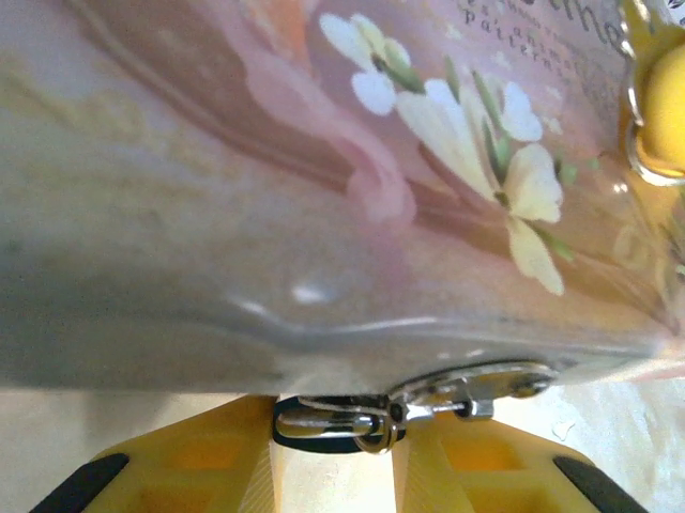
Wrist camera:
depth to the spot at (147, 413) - 9.5 cm
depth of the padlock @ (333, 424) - 7.8 cm
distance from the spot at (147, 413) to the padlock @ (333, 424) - 4.6 cm
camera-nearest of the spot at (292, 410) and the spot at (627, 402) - The spot at (292, 410)
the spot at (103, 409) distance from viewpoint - 9.0 cm
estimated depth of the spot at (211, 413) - 7.9 cm
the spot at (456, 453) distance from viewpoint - 7.2 cm
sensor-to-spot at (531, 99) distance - 6.2 cm
